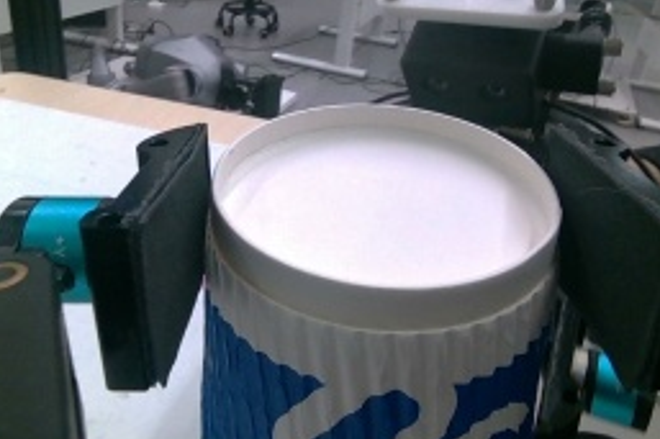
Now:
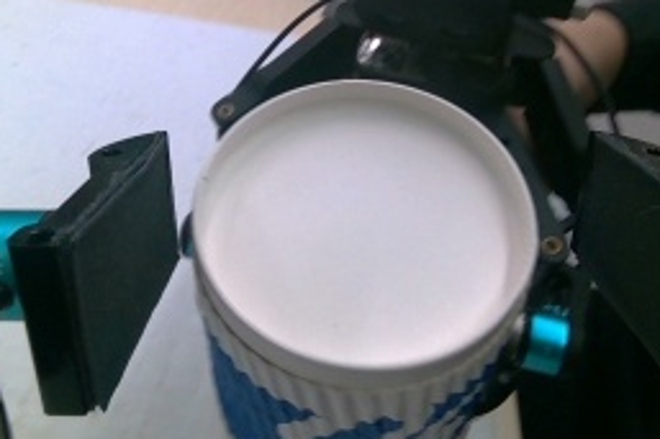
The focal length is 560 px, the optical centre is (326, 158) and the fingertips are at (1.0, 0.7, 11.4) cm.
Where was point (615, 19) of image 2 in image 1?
[654, 166]
